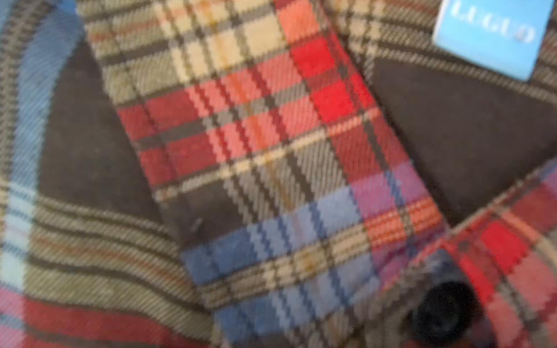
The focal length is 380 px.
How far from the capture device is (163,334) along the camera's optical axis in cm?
8.8

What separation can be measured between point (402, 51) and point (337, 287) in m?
0.048

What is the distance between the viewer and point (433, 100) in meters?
0.079

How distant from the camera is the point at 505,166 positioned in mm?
77

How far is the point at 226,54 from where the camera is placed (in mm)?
81

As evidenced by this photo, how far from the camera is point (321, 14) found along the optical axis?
7.8 cm

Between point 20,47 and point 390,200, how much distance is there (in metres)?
0.088

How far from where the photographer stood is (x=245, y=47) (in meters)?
0.080

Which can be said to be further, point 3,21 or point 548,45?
point 3,21

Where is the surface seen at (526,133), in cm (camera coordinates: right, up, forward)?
(5.4, 0.8, 7.5)

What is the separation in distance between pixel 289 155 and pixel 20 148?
0.062 metres

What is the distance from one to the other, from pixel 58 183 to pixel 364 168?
2.72 inches

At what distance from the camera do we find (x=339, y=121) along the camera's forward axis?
0.077 meters

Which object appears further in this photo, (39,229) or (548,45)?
(39,229)

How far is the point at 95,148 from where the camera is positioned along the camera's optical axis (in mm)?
93

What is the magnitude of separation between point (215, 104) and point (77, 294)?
5.0cm

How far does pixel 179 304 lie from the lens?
3.44 inches

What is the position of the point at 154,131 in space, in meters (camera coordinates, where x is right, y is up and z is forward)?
(-0.025, 0.009, 0.083)

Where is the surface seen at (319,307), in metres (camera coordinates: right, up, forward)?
(0.009, -0.025, 0.079)
